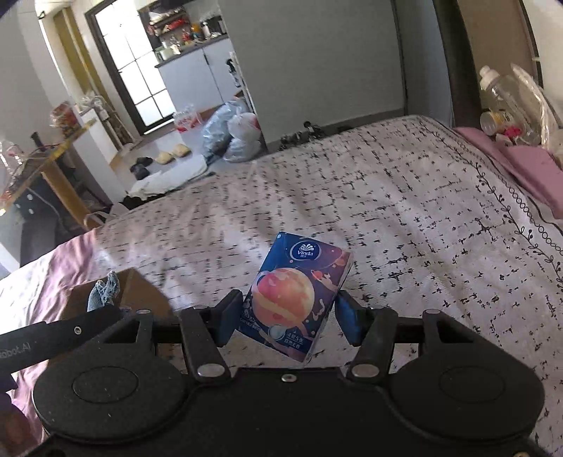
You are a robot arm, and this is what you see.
Operator: If you measured from the camera, would the spot at (452,35) or the spot at (453,275) be closer?
a: the spot at (453,275)
b: the spot at (452,35)
Robot: a
Operator: If you measured from the camera, would the spot at (131,116) or the spot at (82,115) be closer?
a: the spot at (82,115)
b: the spot at (131,116)
Robot: a
Operator: If you measured from the camera, would the spot at (151,298) or the spot at (147,92) be closer?
a: the spot at (147,92)
b: the spot at (151,298)
Robot: b
